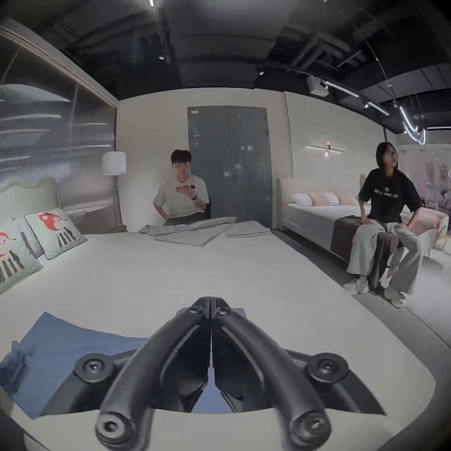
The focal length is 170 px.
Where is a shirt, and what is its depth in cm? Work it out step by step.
Pixel: (180, 205)
Edge pixels: (175, 175), (184, 216)
Span in pixels = √((184 − 175)² + (216 − 175)²) = 42 px
True span ≈ 43.5 cm
Depth = focal length × true span / span in pixels = 170 × 43.5 / 42 = 176.1 cm
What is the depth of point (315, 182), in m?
2.693
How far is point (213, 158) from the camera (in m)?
2.720
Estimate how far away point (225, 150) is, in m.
2.699
